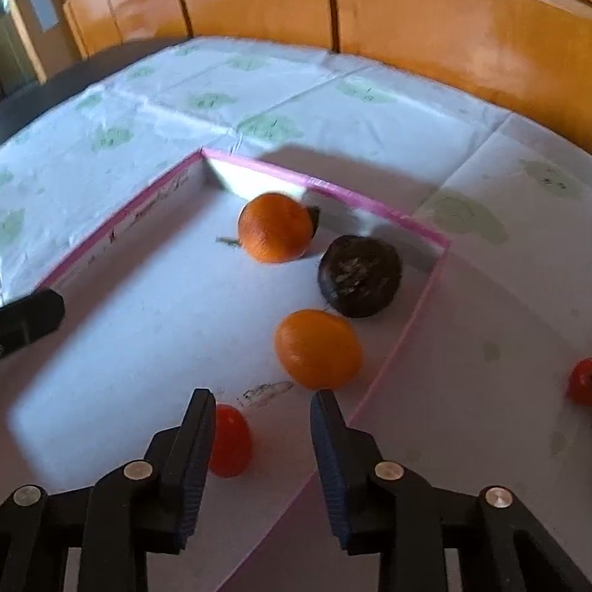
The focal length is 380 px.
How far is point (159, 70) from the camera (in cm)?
47.8
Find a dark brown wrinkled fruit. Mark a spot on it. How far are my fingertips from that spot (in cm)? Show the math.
Where the fingertips would meet: at (265, 403), depth ~ 12.9 cm
Dark brown wrinkled fruit: at (360, 271), depth ~ 17.6 cm
Forward = object depth - fingertip depth = 17.6 - 12.9 = 4.7 cm
Right of the fingertips ~ 4.6 cm
Down from the fingertips ~ -5.0 cm
Straight-line distance = sqrt(forward**2 + right**2 + down**2) = sqrt(4.7**2 + 4.6**2 + (-5.0)**2) = 8.3 cm
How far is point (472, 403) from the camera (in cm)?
15.8
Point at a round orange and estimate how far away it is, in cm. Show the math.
Position in the image: (316, 346)
Edges: (299, 310), (337, 387)
Span in the image = sqrt((337 - 299)**2 + (387 - 310)**2) = 86 px
True span ~ 3.7 cm
Depth = focal length * true span / span in the image = 380 * 3.7 / 86 = 16.3 cm
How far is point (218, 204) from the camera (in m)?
0.257
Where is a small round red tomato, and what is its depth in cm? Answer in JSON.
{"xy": [231, 453], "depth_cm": 14.1}
